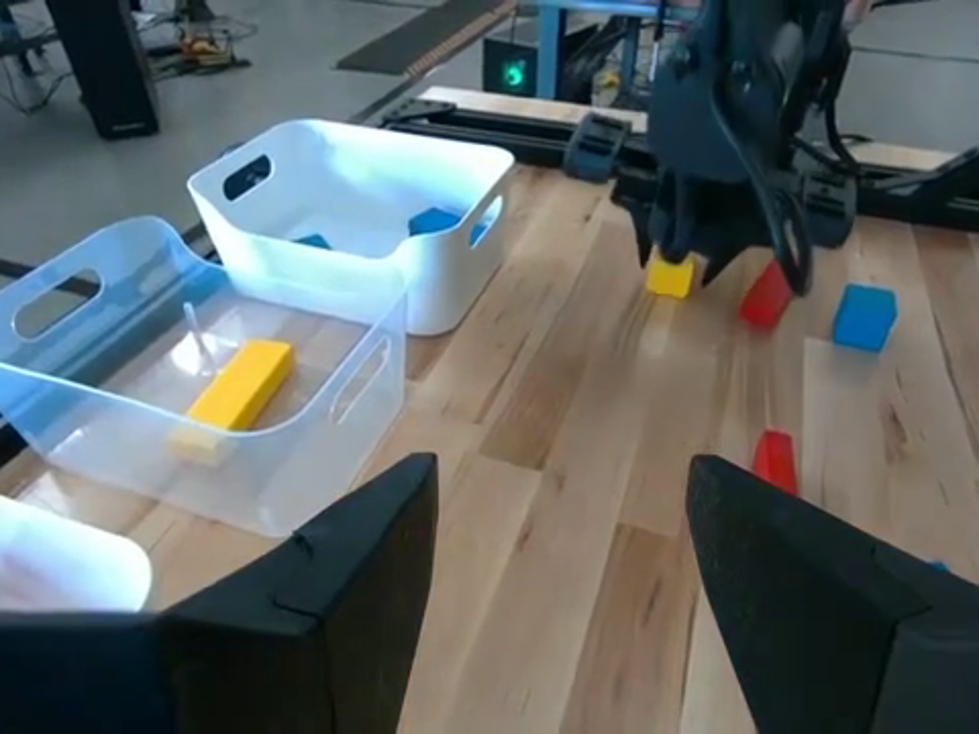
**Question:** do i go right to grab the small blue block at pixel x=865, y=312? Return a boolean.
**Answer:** true

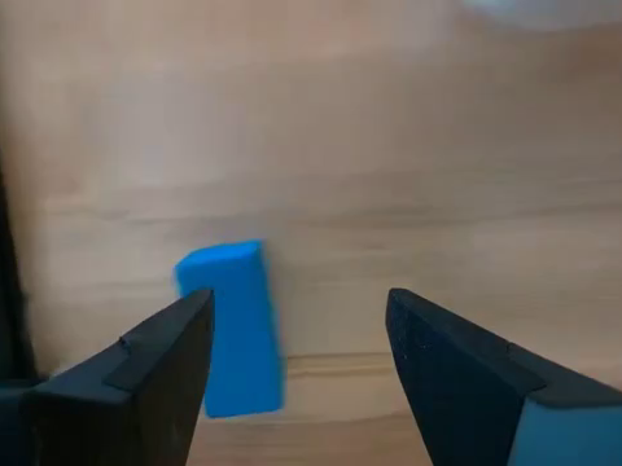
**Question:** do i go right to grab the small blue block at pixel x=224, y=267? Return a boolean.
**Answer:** false

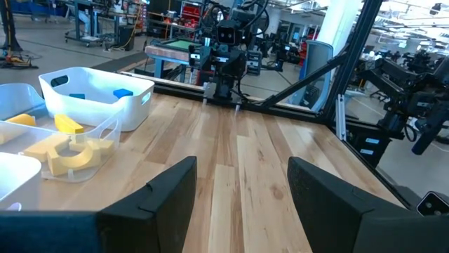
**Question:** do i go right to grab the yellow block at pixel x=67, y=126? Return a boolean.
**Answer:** false

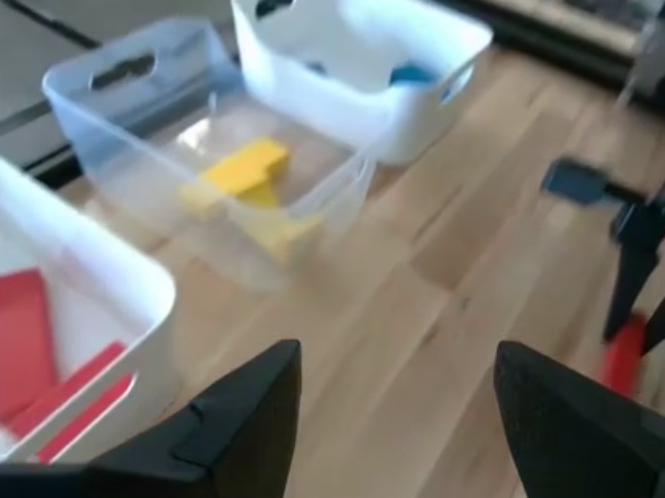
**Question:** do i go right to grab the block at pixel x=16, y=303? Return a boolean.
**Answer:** false

